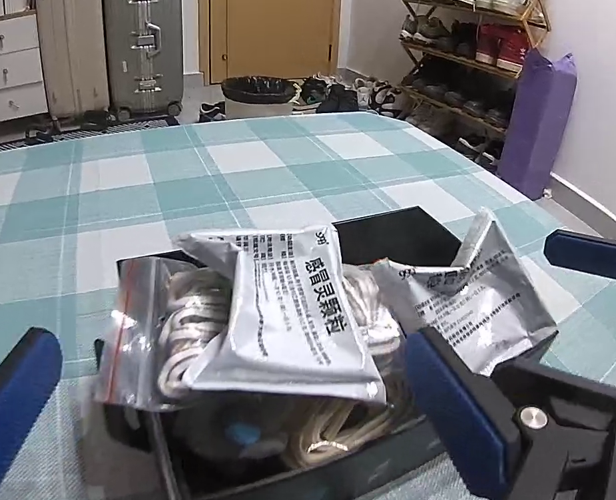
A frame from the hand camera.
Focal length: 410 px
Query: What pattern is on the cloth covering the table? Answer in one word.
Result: Checked
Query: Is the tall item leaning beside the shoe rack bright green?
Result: No, the tall item beside the shoe rack is purple.
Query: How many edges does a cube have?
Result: A cube has twelve edges.
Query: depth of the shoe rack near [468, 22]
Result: 1.482 m
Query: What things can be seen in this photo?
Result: There is an open box holding silver packets and coiled cables on a covered table, with shoes on a rack, a bin, a suitcase, drawers and a door behind.
